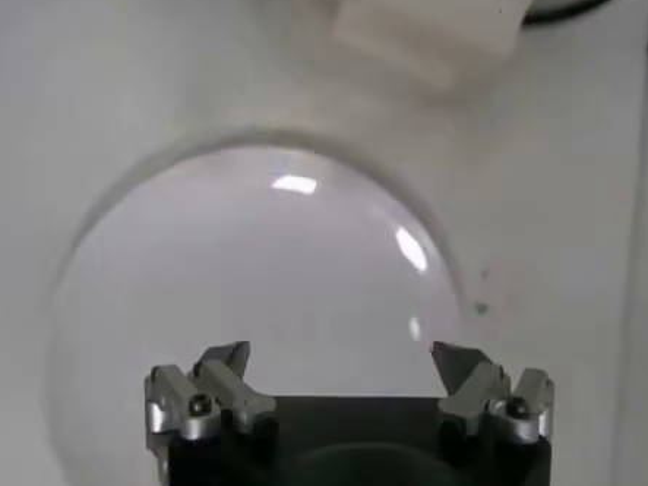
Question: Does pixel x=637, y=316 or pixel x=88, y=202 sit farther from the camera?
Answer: pixel x=637, y=316

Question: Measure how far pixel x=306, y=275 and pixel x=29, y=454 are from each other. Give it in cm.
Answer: 24 centimeters

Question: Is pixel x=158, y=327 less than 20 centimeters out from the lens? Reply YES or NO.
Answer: NO

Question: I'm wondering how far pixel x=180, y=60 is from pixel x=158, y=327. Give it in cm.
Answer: 21 centimeters

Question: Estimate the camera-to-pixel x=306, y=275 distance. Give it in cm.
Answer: 39 centimeters

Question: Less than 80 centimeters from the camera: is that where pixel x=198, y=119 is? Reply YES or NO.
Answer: YES

